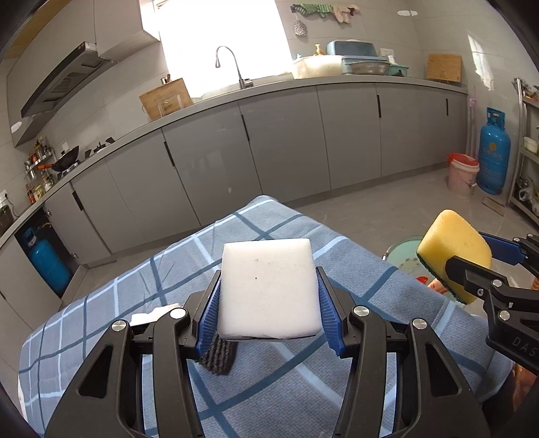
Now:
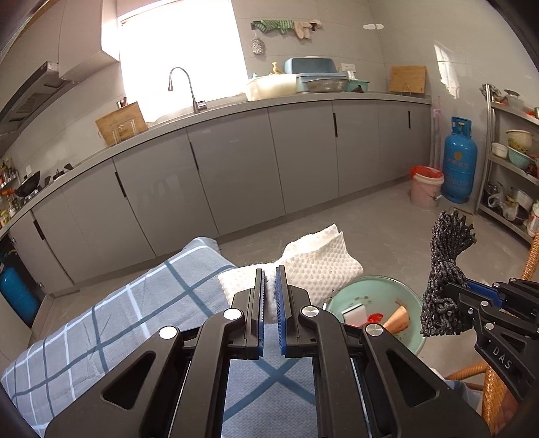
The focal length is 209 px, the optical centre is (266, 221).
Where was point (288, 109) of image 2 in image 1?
[335, 88]
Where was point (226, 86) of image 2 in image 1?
[270, 66]
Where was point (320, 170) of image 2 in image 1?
[365, 149]
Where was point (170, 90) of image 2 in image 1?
[217, 67]
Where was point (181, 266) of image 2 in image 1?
[253, 215]
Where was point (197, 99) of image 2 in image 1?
[243, 77]
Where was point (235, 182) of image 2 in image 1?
[285, 155]
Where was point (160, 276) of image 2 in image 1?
[231, 225]
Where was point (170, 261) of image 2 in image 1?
[239, 212]
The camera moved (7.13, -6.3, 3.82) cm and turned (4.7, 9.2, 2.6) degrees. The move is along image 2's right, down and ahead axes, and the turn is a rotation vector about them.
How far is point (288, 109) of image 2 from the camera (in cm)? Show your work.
Match in image 1: (335, 88)
Lens distortion: too large to triangulate
Depth by eye: about 99.1 cm
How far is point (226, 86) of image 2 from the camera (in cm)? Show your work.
Match in image 1: (270, 66)
Lens distortion: too large to triangulate
Depth by eye: about 130.0 cm
